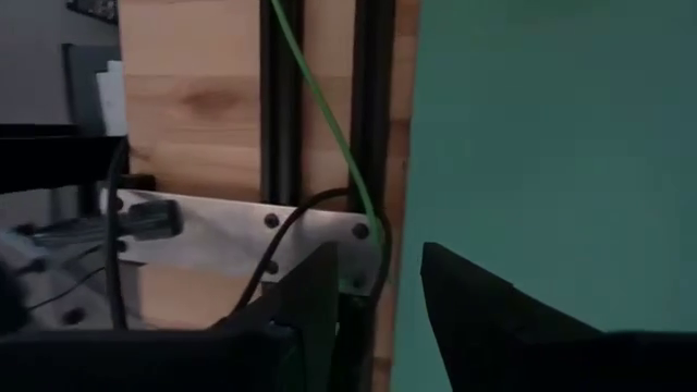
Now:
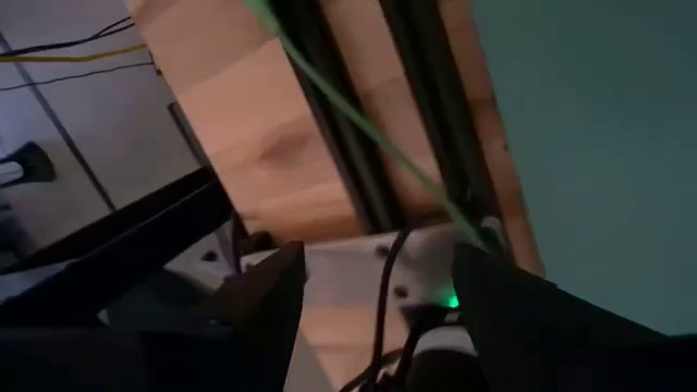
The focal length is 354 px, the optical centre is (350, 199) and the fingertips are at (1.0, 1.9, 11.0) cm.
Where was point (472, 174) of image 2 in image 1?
[374, 177]
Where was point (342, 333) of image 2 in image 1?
[183, 306]
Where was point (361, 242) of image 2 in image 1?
[252, 206]
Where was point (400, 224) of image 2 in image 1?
[295, 204]
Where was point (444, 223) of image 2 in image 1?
[344, 212]
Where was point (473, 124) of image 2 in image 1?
[386, 138]
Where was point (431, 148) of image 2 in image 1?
[350, 143]
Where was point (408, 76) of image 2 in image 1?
[354, 76]
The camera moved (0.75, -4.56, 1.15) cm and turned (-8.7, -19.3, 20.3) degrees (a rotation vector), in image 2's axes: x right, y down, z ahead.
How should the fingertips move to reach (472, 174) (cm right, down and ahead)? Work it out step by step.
In image 1: (374, 177)
Lens distortion: small
Without the rotation = (374, 177) rotated by (8.7, 19.3, -20.3) degrees = (480, 88)
Parallax in y = 88 - 174 = -86 px
Pixels from centre = 88 - 199 = -111 px
Depth = (focal length * move down - pixels from centre * move ahead) / parallax = (354 * (-4.56) - (-111) * 1.15) / (-86) = (-1614.24 - (-127.65)) / (-86) = -1486.59 / (-86) = 17.3 cm
Right of the camera = (x - centre x) * depth / focal length = (472 - 350) * 17.3 / 354 = 6.0 cm
Down from the camera = (y - centre y) * depth / focal length = (174 - 199) * 17.3 / 354 = -1.2 cm
From the fingertips = (right, down, depth) - fingertips = (6.0, -1.2, 17.3) - (1.0, 1.9, 11.0) = (5.0, -3.1, 6.3) cm
Would closing now pinch that exact spot? no
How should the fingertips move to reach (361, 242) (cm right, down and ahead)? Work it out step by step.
In image 1: (252, 206)
Lens distortion: small
Without the rotation = (252, 206) rotated by (8.7, 19.3, -20.3) degrees = (370, 165)
Parallax in y = 165 - 242 = -77 px
Pixels from centre = 165 - 199 = -34 px
Depth = (focal length * move down - pixels from centre * move ahead) / parallax = (354 * (-4.56) - (-34) * 1.15) / (-77) = (-1614.24 - (-39.1)) / (-77) = -1575.14 / (-77) = 20.5 cm
Right of the camera = (x - centre x) * depth / focal length = (361 - 350) * 20.5 / 354 = 0.6 cm
Down from the camera = (y - centre y) * depth / focal length = (242 - 199) * 20.5 / 354 = 2.5 cm
From the fingertips = (right, down, depth) - fingertips = (0.6, 2.5, 20.5) - (1.0, 1.9, 11.0) = (-0.4, 0.6, 9.5) cm
Would closing now pinch that exact spot? no
